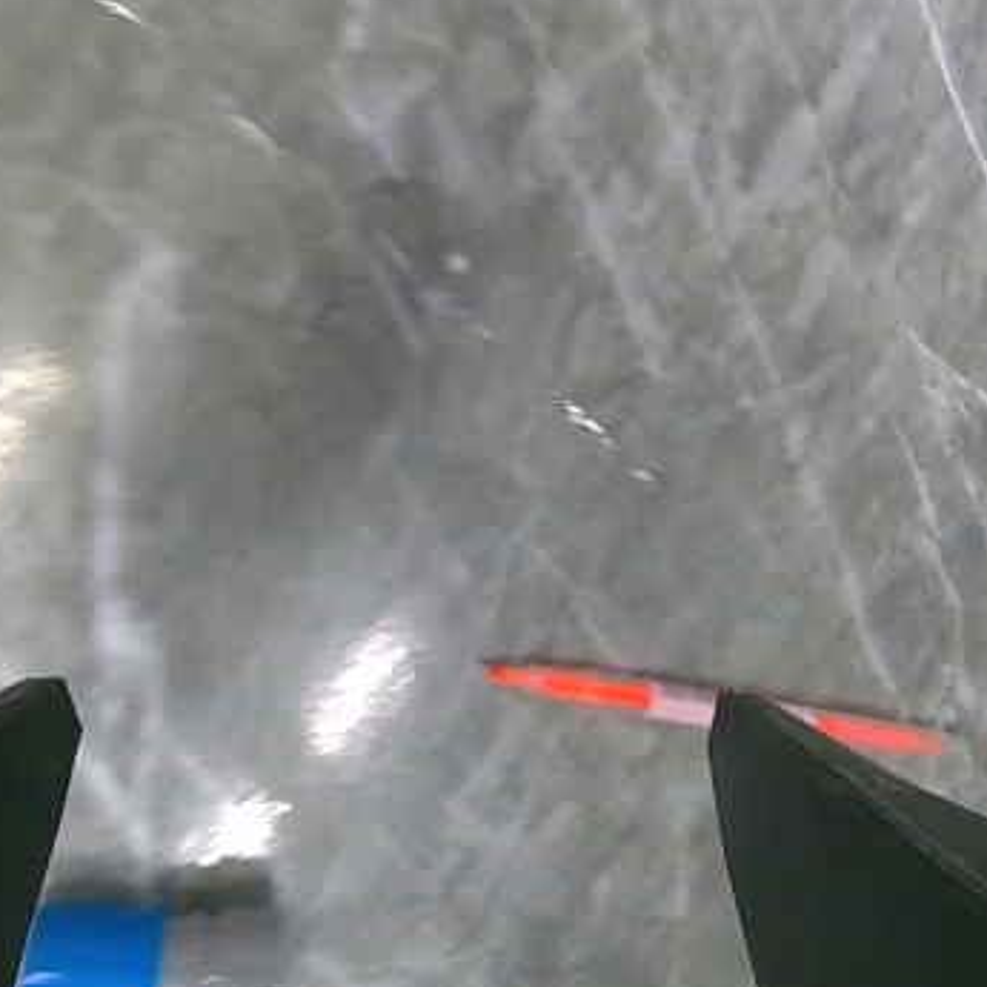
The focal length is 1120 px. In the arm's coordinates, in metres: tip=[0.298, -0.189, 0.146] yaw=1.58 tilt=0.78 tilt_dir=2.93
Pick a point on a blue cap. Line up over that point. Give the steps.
Blue cap: at (90, 956)
Spot straight below the gripper: (299, 582)
Offset right in the image ~ -0.051 m
Offset up in the image ~ -0.084 m
Image right, in the arm's axes = (cos(yaw), sin(yaw)) = (cos(1.58), sin(1.58)) = (-0.009, 1.000)
Image up, in the arm's axes = (-sin(yaw), cos(yaw)) = (-1.000, -0.009)
Move = offset right * image right + offset up * image up = -0.051 * (-0.009, 1.000) + (-0.084) * (-1.000, -0.009) = (0.084, -0.050) m
New position = tip + move = (0.298, -0.189) + (0.084, -0.050) = (0.382, -0.239) m
Length of the move = sqrt(0.084**2 + (-0.050)**2) = 0.098 m
Lined up before the move (within 0.02 m)? 0.098 >= 0.02, so no
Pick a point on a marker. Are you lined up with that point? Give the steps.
Marker: at (650, 699)
Spot straight below the gripper: (299, 582)
Offset right in the image ~ 0.092 m
Offset up in the image ~ -0.032 m
Image right, in the arm's axes = (cos(yaw), sin(yaw)) = (cos(1.58), sin(1.58)) = (-0.009, 1.000)
Image up, in the arm's axes = (-sin(yaw), cos(yaw)) = (-1.000, -0.009)
Move = offset right * image right + offset up * image up = 0.092 * (-0.009, 1.000) + (-0.032) * (-1.000, -0.009) = (0.031, 0.092) m
New position = tip + move = (0.298, -0.189) + (0.031, 0.092) = (0.329, -0.097) m
Length of the move = sqrt(0.031**2 + 0.092**2) = 0.097 m
Lined up (within 0.02 m)? 0.097 >= 0.02, so no
